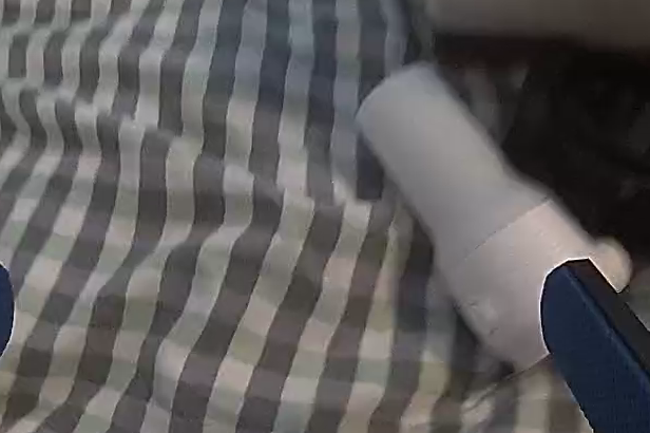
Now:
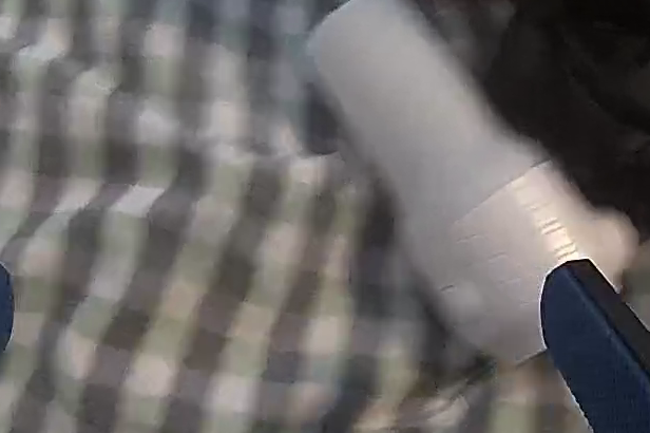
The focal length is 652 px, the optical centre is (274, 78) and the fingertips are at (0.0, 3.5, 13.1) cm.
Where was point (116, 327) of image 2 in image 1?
[205, 339]
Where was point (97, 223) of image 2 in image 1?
[189, 257]
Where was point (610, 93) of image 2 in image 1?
[606, 142]
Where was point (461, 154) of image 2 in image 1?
[481, 197]
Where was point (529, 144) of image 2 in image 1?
[537, 186]
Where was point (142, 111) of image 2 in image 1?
[224, 169]
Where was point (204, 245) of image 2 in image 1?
[275, 273]
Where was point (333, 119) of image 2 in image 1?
[381, 172]
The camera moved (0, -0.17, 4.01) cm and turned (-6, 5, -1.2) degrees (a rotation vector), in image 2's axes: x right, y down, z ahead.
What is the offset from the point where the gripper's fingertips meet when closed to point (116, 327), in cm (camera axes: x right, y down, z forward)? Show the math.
Match in image 1: (205, 339)
Lens distortion: significant, but it mostly cancels in the depth
With the camera's turn undone = (205, 339) rotated by (6, -5, 1.2) degrees = (146, 263)
Parallax in y = 263 - 327 = -64 px
Pixels from centre = 263 - 78 = 185 px
Depth = (focal length × move down - pixels from centre × move ahead) / parallax = (652 × (-0.17) - 185 × 4.01) / (-64) = (-110.84 - 741.85) / (-64) = -852.69 / (-64) = 13.3 cm
Right of the camera ≈ -3.5 cm
Down from the camera ≈ 5.5 cm
From the fingertips = (right, down, depth) - fingertips = (-3.5, 5.5, 13.3) - (0.0, 3.5, 13.1) = (-3.5, 2.0, 0.2) cm
Would closing now pinch that exact spot? no
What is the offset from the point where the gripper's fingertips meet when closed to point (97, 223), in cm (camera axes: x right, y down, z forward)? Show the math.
Match in image 1: (189, 257)
Lens distortion: small
With the camera's turn undone = (189, 257) rotated by (6, -5, 1.2) degrees = (130, 185)
Parallax in y = 185 - 223 = -38 px
Pixels from centre = 185 - 78 = 107 px
Depth = (focal length × move down - pixels from centre × move ahead) / parallax = (652 × (-0.17) - 107 × 4.01) / (-38) = (-110.84 - 429.07) / (-38) = -539.91 / (-38) = 14.2 cm
Right of the camera ≈ -4.0 cm
Down from the camera ≈ 3.3 cm
From the fingertips = (right, down, depth) - fingertips = (-4.0, 3.3, 14.2) - (0.0, 3.5, 13.1) = (-4.0, -0.2, 1.1) cm
Would closing now pinch that exact spot? maybe
